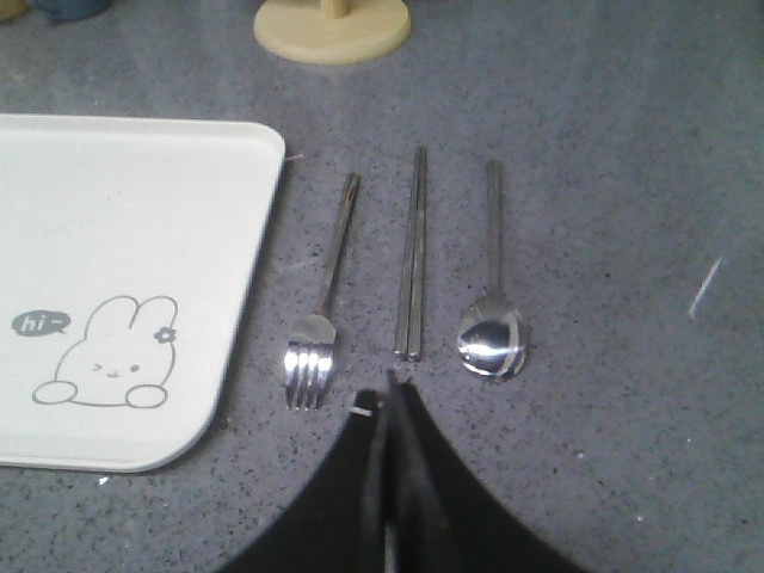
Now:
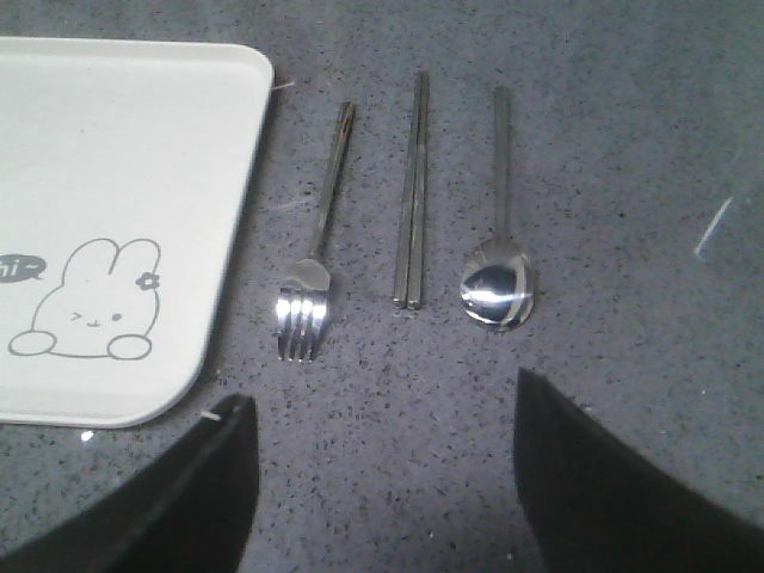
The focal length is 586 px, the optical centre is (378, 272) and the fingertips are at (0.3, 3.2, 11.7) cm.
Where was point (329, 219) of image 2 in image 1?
[335, 278]
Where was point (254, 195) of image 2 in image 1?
[266, 256]
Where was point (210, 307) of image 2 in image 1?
[223, 359]
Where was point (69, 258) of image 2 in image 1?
[92, 314]
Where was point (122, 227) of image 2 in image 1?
[142, 285]
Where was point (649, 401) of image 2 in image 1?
[638, 449]
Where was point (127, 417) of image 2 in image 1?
[142, 462]
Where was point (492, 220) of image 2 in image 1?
[486, 279]
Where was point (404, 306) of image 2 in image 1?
[404, 358]
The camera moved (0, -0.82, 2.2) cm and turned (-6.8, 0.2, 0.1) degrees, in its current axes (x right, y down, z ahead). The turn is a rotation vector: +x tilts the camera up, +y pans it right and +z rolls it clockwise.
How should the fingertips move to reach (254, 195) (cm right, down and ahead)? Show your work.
Match in image 1: (266, 256)
Lens distortion: small
With the camera's turn undone = (266, 256) rotated by (6.8, -0.2, -0.1) degrees = (263, 186)
Shift in x = 263 - 254 = 9 px, too small to triangulate
Estimated depth ~ 33.6 cm
Right of the camera = (x - centre x) * depth / focal length = (254 - 378) * 33.6 / 586 = -7.1 cm
Down from the camera = (y - centre y) * depth / focal length = (195 - 272) * 33.6 / 586 = -4.4 cm
From the fingertips = (right, down, depth) - fingertips = (-7.1, -4.4, 33.6) - (0.3, 3.2, 11.7) = (-7.4, -7.6, 21.9) cm
If I closed now, would that point be between the fingertips? no
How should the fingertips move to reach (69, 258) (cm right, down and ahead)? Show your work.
Match in image 1: (92, 314)
Lens distortion: small
With the camera's turn undone = (92, 314) rotated by (6.8, -0.2, -0.1) degrees = (90, 245)
Shift in x = 90 - 69 = 21 px
Pixels from centre = 90 - 378 = -288 px
Depth = (focal length * move right - pixels from centre * move ahead) / shift = (586 * 0 - (-288) * 2.2) / 21 = (0 - (-633.6)) / 21 = 633.6 / 21 = 30.2 cm
Right of the camera ~ -15.7 cm
Down from the camera ~ -0.7 cm
From the fingertips = (right, down, depth) - fingertips = (-15.7, -0.7, 30.2) - (0.3, 3.2, 11.7) = (-16.0, -3.9, 18.5) cm
If I closed now, would that point be between the fingertips? no
